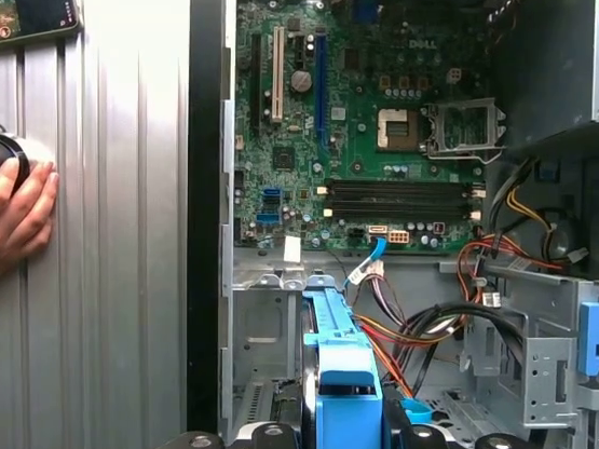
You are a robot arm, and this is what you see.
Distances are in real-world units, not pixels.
how far between the spot at (425, 12) and the spot at (421, 0)
=> 37 mm
depth of the spot at (29, 48)
=> 435 mm
From this vantage point, how far off is the spot at (425, 12)?
=> 418 mm
Which of the spot at (557, 8) and the spot at (466, 383) is the camera farther from?
=> the spot at (466, 383)
For this image, determine the depth of the spot at (254, 269).
=> 415 mm
The spot at (421, 0): less than 200 mm from camera?
=> no
Measure the spot at (254, 269) to the spot at (169, 259), straight line.
=> 89 mm
I want to know how far the spot at (169, 259) is from the camera.
=> 434 mm
